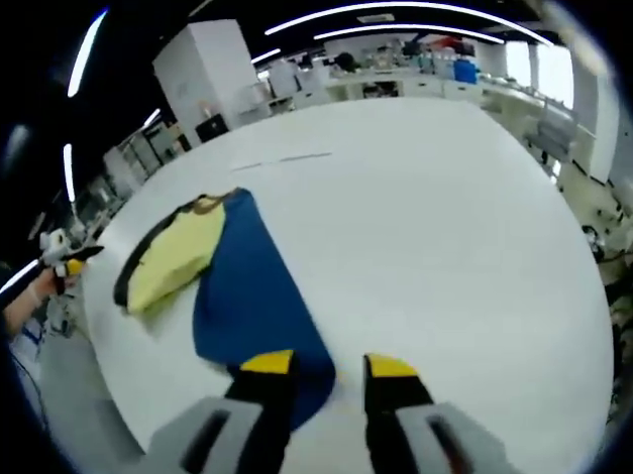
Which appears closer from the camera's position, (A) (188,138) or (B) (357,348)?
(B) (357,348)

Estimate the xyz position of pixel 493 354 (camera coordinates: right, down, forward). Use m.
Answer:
(0.131, 0.084, 0.096)

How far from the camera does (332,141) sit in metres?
0.420

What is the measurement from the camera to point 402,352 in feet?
0.418

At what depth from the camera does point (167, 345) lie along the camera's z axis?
0.190 meters

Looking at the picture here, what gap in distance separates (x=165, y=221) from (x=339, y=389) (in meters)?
0.496

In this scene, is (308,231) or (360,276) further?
(308,231)

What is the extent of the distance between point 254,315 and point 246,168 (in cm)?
38.6

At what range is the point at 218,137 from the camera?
104.0 centimetres

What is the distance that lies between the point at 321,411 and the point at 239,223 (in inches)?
10.15

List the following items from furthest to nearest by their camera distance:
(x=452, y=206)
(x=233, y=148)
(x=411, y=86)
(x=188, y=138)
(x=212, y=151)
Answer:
(x=188, y=138) → (x=411, y=86) → (x=212, y=151) → (x=233, y=148) → (x=452, y=206)

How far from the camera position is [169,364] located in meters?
0.170

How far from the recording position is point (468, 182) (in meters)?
0.223

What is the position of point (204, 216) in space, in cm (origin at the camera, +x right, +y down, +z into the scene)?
(-20.9, -4.2, 35.6)

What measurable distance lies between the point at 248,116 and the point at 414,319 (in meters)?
3.212

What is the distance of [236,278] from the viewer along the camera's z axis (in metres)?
0.216

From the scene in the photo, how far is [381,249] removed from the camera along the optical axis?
19.7 centimetres

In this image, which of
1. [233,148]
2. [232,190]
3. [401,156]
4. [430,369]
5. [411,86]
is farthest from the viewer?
[411,86]

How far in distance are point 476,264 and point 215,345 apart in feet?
0.815

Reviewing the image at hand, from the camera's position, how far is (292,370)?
0.275 ft

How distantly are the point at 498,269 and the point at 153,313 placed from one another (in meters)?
0.433

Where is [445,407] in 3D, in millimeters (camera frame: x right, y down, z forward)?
(46, 60, 45)
